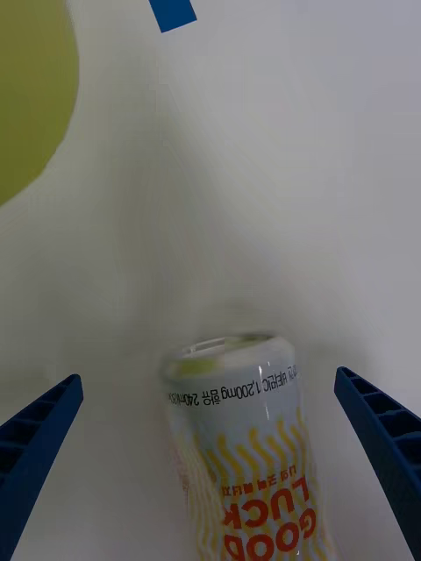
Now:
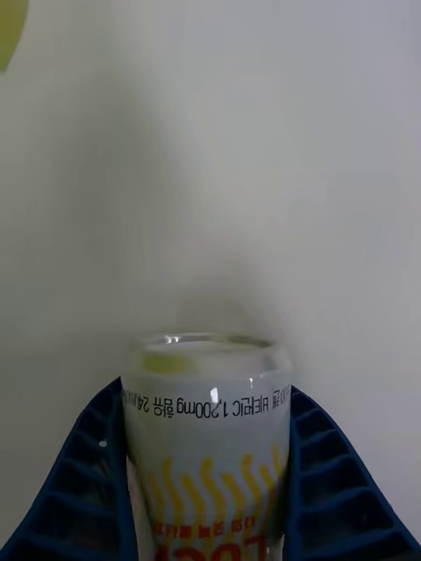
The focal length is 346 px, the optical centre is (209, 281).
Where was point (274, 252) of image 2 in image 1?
[302, 272]
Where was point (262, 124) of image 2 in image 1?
[284, 157]
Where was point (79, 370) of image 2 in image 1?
[139, 385]
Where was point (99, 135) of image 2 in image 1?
[142, 183]
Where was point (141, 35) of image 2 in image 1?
[172, 92]
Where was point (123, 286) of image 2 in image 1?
[171, 312]
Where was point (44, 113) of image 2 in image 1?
[96, 170]
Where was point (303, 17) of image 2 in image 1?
[316, 55]
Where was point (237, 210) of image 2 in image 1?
[266, 238]
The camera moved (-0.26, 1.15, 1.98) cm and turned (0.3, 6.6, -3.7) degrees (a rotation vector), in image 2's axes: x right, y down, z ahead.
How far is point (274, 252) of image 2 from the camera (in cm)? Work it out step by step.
Match in image 1: (302, 272)
Lens distortion: small
Corrected for the turn = (302, 272) rotated by (-0.3, -6.6, 3.7) degrees = (261, 279)
Parallax in y = 279 − 252 = 27 px
Pixels from centre = 279 − 281 = -2 px
Depth = (focal length × move down − pixels from centre × move ahead) / parallax = (346 × 1.15 − (-2) × 1.98) / 27 = (397.9 − (-3.96)) / 27 = 401.86 / 27 = 14.9 cm
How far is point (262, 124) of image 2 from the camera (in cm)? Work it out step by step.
Match in image 1: (284, 157)
Lens distortion: small
Corrected for the turn = (284, 157) rotated by (-0.3, -6.6, 3.7) degrees = (251, 165)
Parallax in y = 165 − 124 = 41 px
Pixels from centre = 165 − 281 = -116 px
Depth = (focal length × move down − pixels from centre × move ahead) / parallax = (346 × 1.15 − (-116) × 1.98) / 41 = (397.9 − (-229.68)) / 41 = 627.58 / 41 = 15.3 cm
